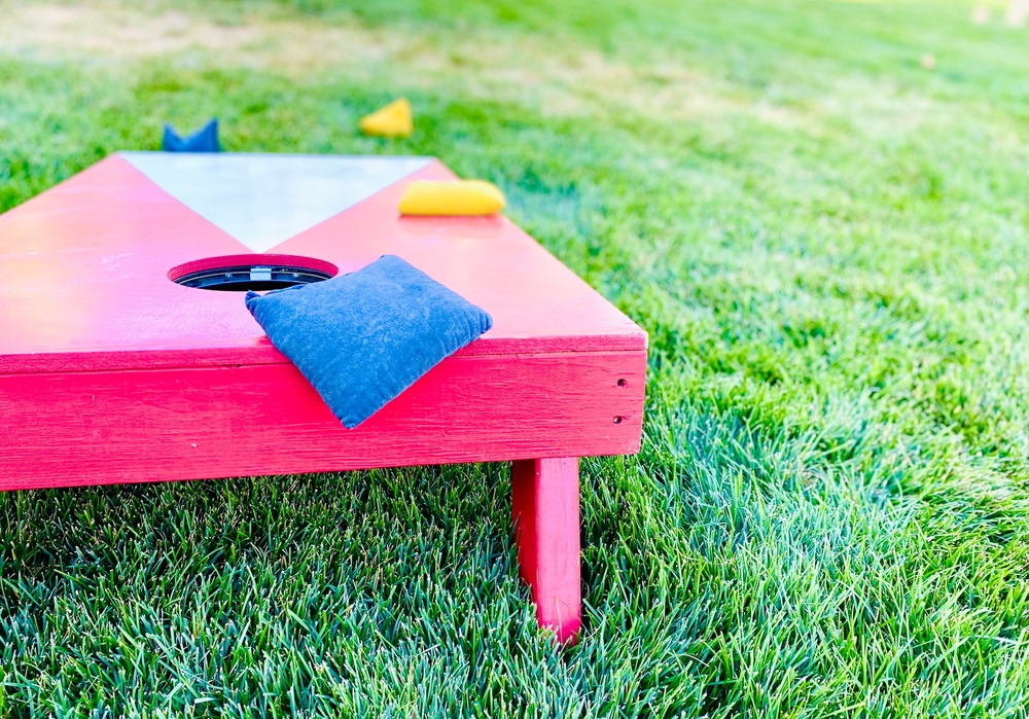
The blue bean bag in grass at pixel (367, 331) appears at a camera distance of 1.1 m.
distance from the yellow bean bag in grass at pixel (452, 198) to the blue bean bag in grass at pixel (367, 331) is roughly 0.5 m
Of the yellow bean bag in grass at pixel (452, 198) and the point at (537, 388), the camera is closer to the point at (537, 388).
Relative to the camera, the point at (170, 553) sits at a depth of 1.3 m.
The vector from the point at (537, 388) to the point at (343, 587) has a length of 0.3 m.
